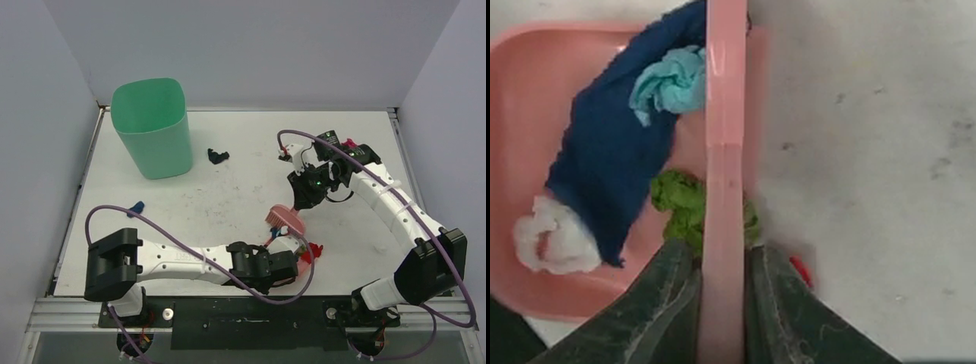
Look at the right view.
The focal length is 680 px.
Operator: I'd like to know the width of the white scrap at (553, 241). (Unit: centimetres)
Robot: 3.6 centimetres.
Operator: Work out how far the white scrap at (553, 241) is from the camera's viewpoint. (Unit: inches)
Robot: 12.5 inches.
